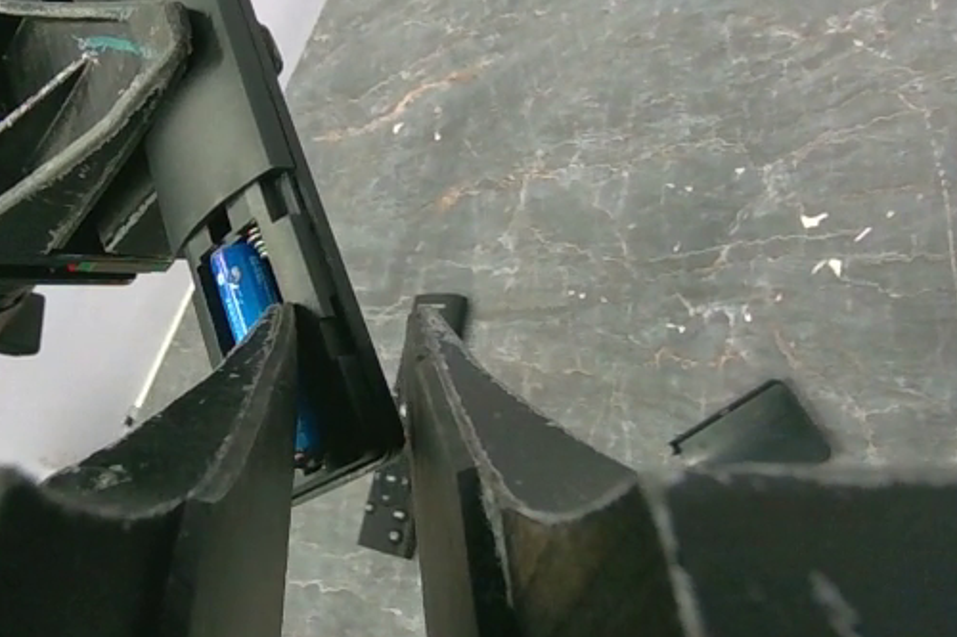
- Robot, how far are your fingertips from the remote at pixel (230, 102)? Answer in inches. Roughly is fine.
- Something like 2 in.
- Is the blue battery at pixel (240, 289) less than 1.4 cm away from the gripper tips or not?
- No
